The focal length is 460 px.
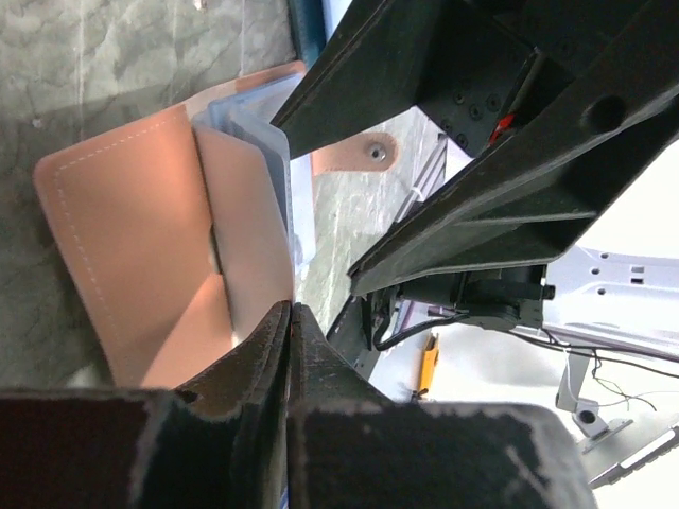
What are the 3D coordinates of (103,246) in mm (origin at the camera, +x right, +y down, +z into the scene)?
(-67, -2, 126)

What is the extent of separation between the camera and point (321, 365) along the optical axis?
91mm

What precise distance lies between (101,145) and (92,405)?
10.8 centimetres

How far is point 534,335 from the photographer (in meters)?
0.794

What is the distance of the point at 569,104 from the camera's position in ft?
0.383

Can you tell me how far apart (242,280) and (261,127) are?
0.203 ft

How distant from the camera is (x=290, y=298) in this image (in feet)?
0.521

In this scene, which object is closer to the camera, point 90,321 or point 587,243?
point 90,321

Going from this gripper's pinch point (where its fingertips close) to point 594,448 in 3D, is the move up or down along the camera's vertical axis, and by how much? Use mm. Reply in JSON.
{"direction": "down", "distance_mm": 301}

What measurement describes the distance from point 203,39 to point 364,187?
8.39 inches

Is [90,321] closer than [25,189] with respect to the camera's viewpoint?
No

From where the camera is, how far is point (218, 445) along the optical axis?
0.146ft

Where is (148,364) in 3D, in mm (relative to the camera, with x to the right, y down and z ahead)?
(-64, 37, 149)

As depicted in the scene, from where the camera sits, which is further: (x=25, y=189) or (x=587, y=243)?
(x=587, y=243)

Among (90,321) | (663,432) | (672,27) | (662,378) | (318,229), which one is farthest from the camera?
(662,378)

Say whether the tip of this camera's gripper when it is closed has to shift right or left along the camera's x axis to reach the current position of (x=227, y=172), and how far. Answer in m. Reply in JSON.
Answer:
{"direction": "left", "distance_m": 0.022}

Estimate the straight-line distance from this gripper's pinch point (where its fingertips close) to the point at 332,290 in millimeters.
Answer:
185

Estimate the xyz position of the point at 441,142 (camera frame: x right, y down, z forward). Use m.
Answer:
(0.146, -0.161, 0.669)

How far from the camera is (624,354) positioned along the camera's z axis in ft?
2.505

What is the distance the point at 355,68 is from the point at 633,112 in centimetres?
8.6

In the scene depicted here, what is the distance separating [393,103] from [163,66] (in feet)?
0.296

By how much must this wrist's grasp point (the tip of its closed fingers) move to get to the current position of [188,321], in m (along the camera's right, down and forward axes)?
(-0.040, 0.007, 0.018)

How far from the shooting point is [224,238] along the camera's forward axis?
0.556ft

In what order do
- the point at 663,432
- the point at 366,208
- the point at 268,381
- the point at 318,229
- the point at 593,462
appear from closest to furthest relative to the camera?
the point at 268,381 < the point at 318,229 < the point at 366,208 < the point at 663,432 < the point at 593,462

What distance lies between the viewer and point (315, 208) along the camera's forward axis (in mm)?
279

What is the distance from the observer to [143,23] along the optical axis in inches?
5.21

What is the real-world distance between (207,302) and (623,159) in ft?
0.478
